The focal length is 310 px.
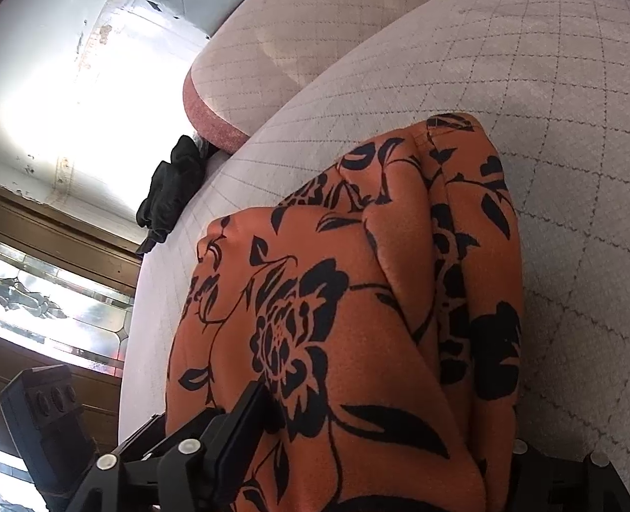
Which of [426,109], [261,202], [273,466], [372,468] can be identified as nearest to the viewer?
[372,468]

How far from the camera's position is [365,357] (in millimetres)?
68

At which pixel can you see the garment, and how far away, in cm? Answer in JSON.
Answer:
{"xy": [344, 326], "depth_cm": 7.5}

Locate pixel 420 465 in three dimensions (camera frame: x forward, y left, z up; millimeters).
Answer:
(52, -22, -45)

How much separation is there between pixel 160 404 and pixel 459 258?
41.9 cm

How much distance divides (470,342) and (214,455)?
77 mm

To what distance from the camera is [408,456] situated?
0.178 feet

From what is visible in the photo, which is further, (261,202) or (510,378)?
(261,202)

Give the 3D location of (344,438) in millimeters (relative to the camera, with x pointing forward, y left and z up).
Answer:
(61, -6, -42)

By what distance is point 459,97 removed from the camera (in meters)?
0.180

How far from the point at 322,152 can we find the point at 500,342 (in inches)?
9.98

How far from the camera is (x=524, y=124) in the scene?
0.132 meters

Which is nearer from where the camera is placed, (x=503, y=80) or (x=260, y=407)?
(x=260, y=407)

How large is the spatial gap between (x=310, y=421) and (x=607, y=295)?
4.45 inches

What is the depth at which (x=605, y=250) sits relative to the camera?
0.079 metres

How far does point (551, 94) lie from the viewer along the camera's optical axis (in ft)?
0.404

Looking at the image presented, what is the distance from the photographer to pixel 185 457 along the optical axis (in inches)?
2.45

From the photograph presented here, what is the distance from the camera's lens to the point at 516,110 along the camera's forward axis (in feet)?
0.456

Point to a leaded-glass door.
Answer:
[18,300]
